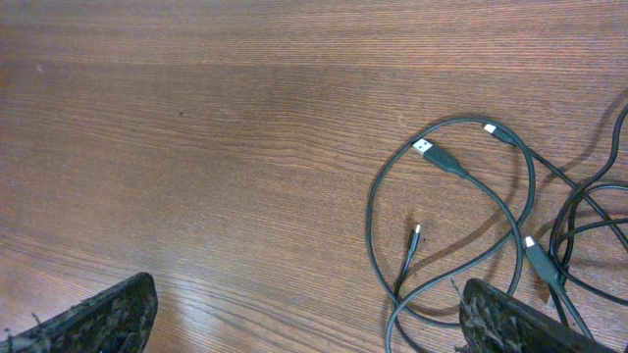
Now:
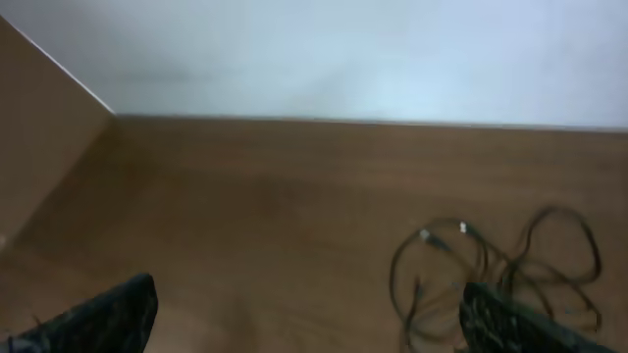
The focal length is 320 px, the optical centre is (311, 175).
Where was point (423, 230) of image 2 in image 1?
[420, 141]
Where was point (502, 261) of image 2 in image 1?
[559, 183]
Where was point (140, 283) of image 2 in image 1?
on the gripper
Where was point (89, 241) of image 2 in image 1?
out of view
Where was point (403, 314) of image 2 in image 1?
[389, 277]
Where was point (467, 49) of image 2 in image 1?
out of view
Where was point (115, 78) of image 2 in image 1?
out of view
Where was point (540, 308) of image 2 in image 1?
[619, 263]
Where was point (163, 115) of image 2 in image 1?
out of view
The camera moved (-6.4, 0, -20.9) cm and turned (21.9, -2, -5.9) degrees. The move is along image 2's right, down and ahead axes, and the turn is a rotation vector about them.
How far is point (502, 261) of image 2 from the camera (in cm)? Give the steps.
Same point in image 1: (559, 183)
Lens distortion: small
With the camera's turn undone = (559, 183) rotated by (-21.9, 2, 5.9) degrees = (597, 346)
Parallax in x = 597 - 502 = 95 px
Pixels from centre = 597 - 311 = 286 px
Depth = (focal length * move right - pixels from centre * move ahead) / parallax = (320 * (-6.4) - 286 * (-20.9)) / 95 = (-2048 - (-5977.4)) / 95 = 3929.4 / 95 = 41.4 cm
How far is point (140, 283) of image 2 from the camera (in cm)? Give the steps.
Same point in image 1: it moves with the camera, so can't triangulate
Estimated depth: about 8.7 cm
